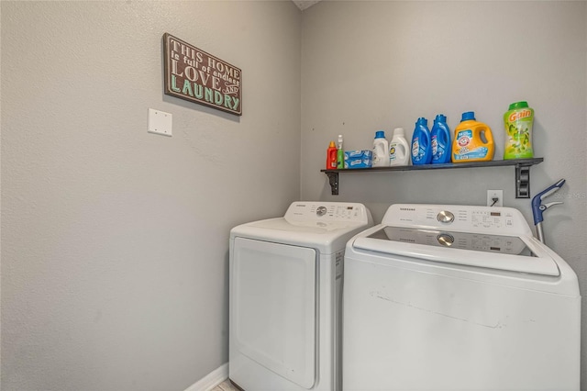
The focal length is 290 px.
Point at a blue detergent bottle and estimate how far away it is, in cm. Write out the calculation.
Position in the image: (440, 140)
Endpoints: (440, 114), (441, 162)
Size in the image = √((441 - 440)² + (162 - 114)²) = 48 px
Real size ≈ 24.6 cm
Distance = focal length × real size / size in the image = 290 × 24.6 / 48 = 148.6 cm
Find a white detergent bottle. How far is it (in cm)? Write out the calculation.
Position in the image: (399, 149)
Endpoints: (398, 128), (399, 164)
Size in the image = √((399 - 398)² + (164 - 128)²) = 36 px
Real size ≈ 20.0 cm
Distance = focal length × real size / size in the image = 290 × 20.0 / 36 = 161.1 cm
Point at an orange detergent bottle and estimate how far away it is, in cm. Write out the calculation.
Position in the image: (472, 140)
Endpoints: (470, 111), (473, 161)
Size in the image = √((473 - 470)² + (161 - 111)²) = 50 px
Real size ≈ 23.8 cm
Distance = focal length × real size / size in the image = 290 × 23.8 / 50 = 138.0 cm
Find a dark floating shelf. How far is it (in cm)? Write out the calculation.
Position in the image: (492, 163)
Endpoints: (322, 171), (542, 160)
Size in the image = √((542 - 322)² + (171 - 160)²) = 220 px
Real size ≈ 102.1 cm
Distance = focal length × real size / size in the image = 290 × 102.1 / 220 = 134.6 cm
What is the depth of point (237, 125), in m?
1.577
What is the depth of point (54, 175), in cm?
99.4
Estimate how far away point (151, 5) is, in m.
1.213
